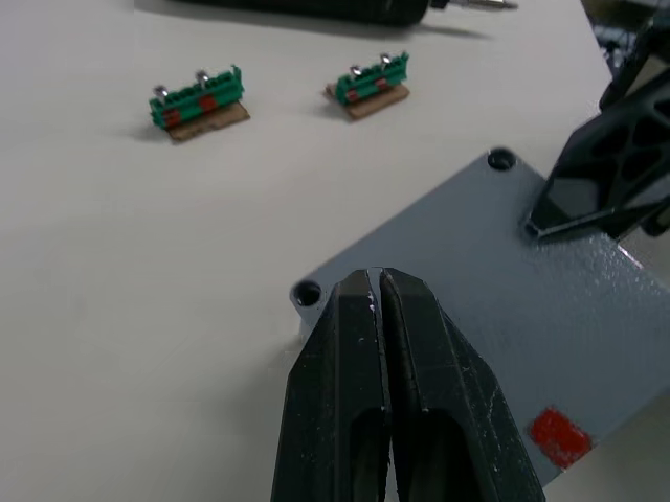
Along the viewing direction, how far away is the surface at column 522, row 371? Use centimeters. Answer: 9.8 centimeters.
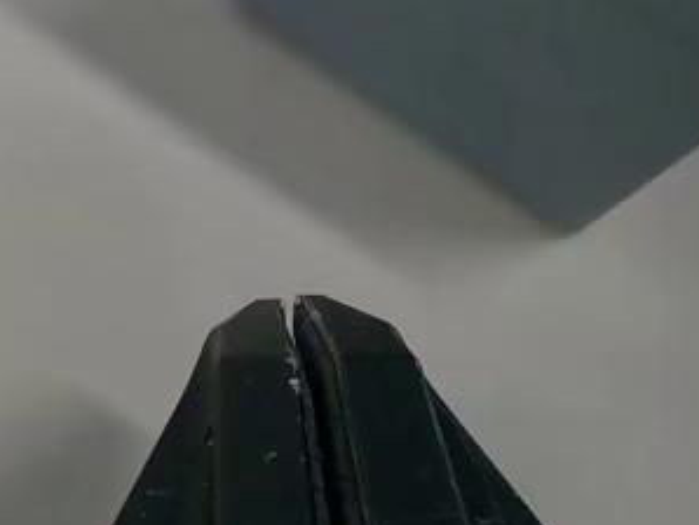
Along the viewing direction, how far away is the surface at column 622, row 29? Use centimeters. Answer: 12.8 centimeters.
